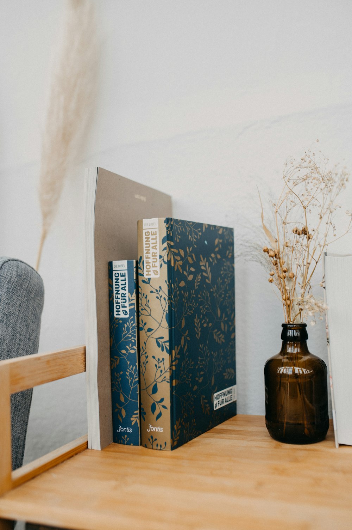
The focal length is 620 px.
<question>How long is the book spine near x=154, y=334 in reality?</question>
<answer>219 millimeters.</answer>
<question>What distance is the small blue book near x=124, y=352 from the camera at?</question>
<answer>609 millimeters.</answer>
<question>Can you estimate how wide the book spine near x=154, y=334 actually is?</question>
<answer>27 millimeters.</answer>
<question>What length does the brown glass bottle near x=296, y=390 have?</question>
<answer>114 millimeters.</answer>
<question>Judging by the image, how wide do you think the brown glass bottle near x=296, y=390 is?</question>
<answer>59 millimeters.</answer>
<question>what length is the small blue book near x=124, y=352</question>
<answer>180 millimeters.</answer>
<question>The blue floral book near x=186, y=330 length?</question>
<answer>218 millimeters.</answer>
